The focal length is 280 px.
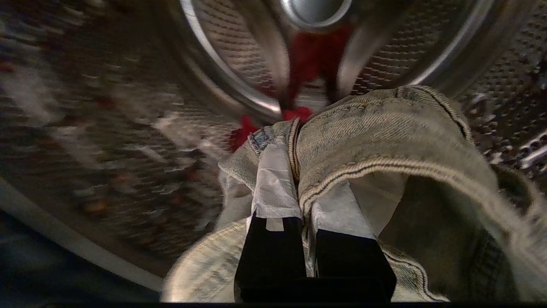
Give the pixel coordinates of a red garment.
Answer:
(314, 56)

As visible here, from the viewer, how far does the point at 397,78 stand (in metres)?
0.443

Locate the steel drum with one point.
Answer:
(239, 56)
